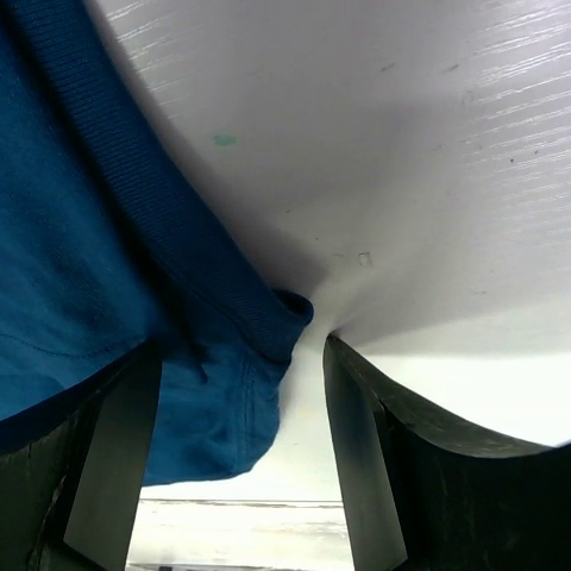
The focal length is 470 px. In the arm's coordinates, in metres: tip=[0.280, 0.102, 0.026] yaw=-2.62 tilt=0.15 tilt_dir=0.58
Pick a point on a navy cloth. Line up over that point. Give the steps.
Navy cloth: pixel (45, 243)
Where the gripper would land: (241, 349)
Offset right in the picture: about -0.045 m
Offset up in the picture: about 0.048 m
Picture right, in the arm's axes = (cos(yaw), sin(yaw)) = (cos(-2.62), sin(-2.62)) = (-0.867, -0.498)
Picture up, in the arm's axes = (-sin(yaw), cos(yaw)) = (0.498, -0.867)
Move = offset right * picture right + offset up * picture up = -0.045 * (-0.867, -0.498) + 0.048 * (0.498, -0.867) = (0.063, -0.019) m
Target = tip + move = (0.280, 0.102) + (0.063, -0.019) = (0.343, 0.083) m
Length of the move = sqrt(0.063^2 + (-0.019)^2) = 0.066 m
Lined up before the move (within 0.02 m)? 0.066 >= 0.02, so no
